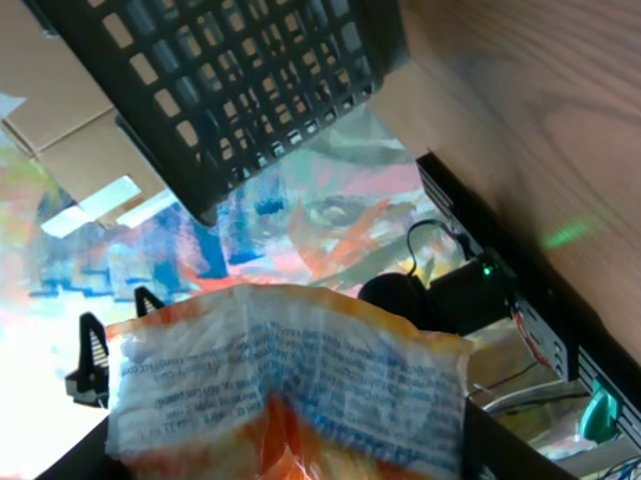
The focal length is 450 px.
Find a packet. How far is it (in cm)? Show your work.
Location: (283, 389)
Endpoints: (111, 391), (464, 391)
Apparent size = 464 − 111 = 353 px
Real size ≈ 5.9 cm
Distance = focal length × real size ÷ apparent size = 450 × 5.9 ÷ 353 = 7.5 cm
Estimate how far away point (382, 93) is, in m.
0.674
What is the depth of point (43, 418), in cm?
123.3
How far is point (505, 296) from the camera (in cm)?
42.8
